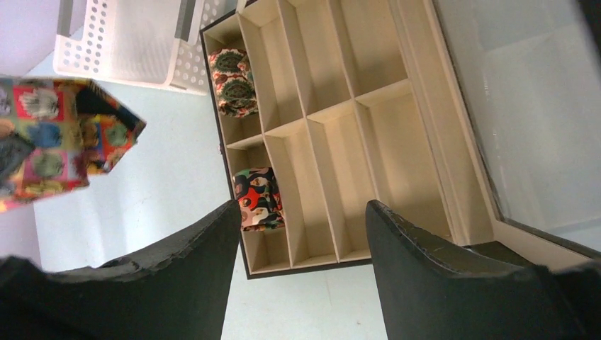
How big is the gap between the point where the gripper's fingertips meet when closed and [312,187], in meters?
0.241

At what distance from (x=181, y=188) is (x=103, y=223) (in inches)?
8.51

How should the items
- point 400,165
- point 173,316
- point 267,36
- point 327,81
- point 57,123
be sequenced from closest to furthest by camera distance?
point 173,316
point 57,123
point 400,165
point 327,81
point 267,36

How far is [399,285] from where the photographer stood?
97 millimetres

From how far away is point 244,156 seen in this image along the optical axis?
40.6 cm

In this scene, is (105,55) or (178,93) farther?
(105,55)

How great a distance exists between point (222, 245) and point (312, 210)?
0.906ft

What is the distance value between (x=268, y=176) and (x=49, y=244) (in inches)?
24.31

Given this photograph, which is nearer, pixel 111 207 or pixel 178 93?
pixel 178 93

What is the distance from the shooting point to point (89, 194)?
60.0 cm

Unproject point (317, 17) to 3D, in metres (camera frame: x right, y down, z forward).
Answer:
(0.019, -0.196, 0.389)

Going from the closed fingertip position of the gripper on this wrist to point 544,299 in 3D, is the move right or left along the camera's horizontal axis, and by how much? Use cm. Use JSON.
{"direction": "right", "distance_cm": 3.5}

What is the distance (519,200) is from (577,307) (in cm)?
29.2

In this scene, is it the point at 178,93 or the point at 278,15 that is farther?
the point at 178,93

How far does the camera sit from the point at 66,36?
0.516 metres

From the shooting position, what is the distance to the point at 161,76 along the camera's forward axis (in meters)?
0.516

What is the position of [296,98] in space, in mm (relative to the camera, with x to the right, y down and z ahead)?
(-9, -95, 401)

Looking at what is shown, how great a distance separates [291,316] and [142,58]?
1.628 ft

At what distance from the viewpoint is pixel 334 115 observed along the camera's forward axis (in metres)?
0.366

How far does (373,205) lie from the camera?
0.442 feet

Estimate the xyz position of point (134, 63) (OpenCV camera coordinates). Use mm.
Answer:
(-306, -194, 548)

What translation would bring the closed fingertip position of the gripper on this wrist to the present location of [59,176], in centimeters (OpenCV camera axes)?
(-15.6, -1.4, 4.5)

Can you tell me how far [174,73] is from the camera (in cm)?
39.4

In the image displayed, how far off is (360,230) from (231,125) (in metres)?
0.213

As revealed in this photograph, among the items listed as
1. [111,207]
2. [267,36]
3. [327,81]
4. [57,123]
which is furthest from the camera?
[111,207]

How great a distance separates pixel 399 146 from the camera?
1.131 feet

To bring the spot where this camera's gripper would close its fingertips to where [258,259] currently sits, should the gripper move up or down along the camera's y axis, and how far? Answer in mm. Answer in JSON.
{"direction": "down", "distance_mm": 96}
